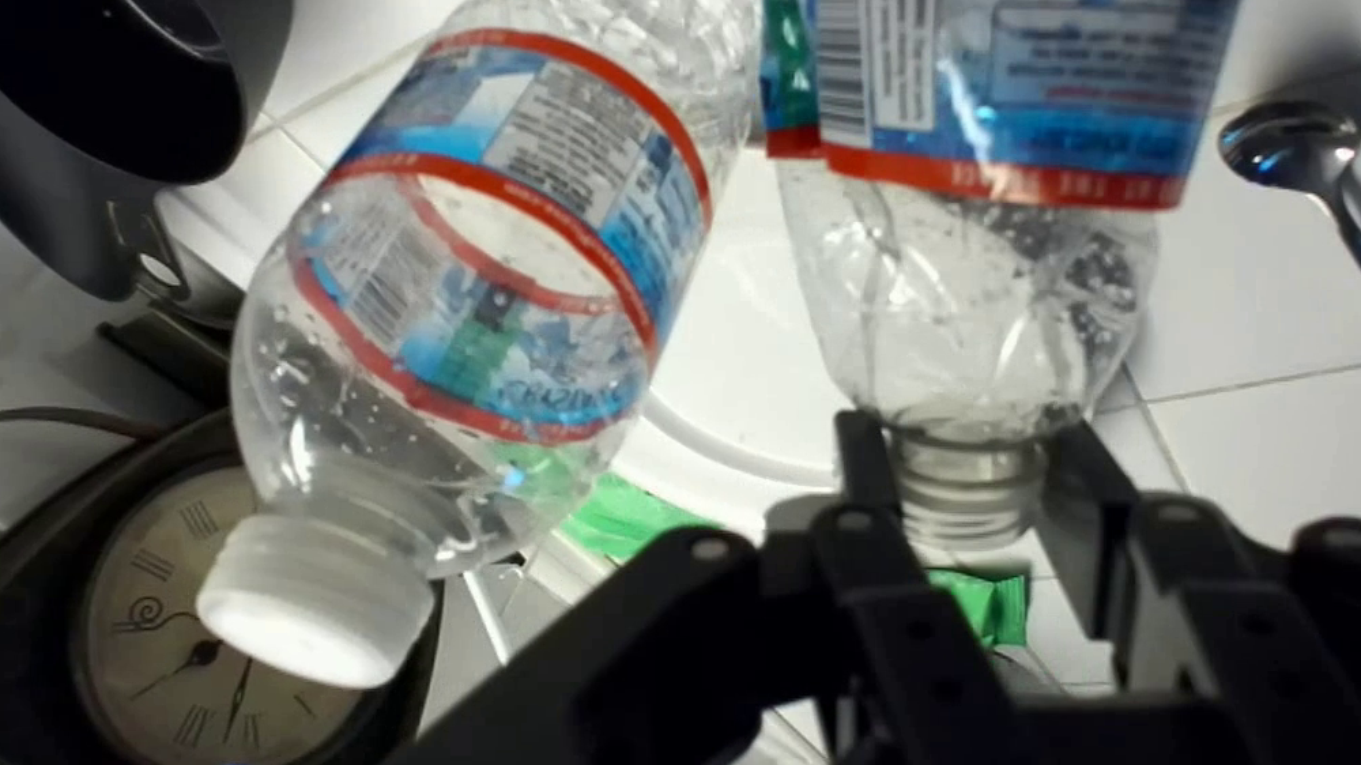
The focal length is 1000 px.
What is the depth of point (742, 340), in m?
0.373
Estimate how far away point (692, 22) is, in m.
0.195
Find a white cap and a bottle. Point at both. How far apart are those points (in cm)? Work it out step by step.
White cap: at (315, 600), depth ≈ 12.9 cm
Bottle: at (471, 278), depth ≈ 14.7 cm
Gap across the image ≈ 4.5 cm
Depth gap = 14.7 - 12.9 = 1.8 cm
Straight-line distance = sqrt(gap across the image^2 + depth gap^2) = sqrt(4.5^2 + 1.8^2) = 4.8 cm
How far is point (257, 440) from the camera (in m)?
0.144
